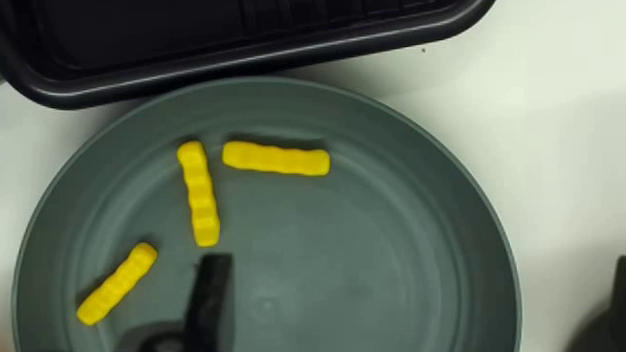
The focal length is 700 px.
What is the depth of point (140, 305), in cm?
37.7
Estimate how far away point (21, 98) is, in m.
0.36
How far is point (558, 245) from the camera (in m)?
0.37
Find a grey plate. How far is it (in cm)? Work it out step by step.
Pixel: (377, 274)
Edge pixels: (45, 191), (520, 298)
Apparent size = √((520 - 45)² + (298 - 191)²) = 487 px
Actual size ≈ 23.3 cm
Distance = focal length × actual size / apparent size = 700 × 23.3 / 487 = 33.5 cm
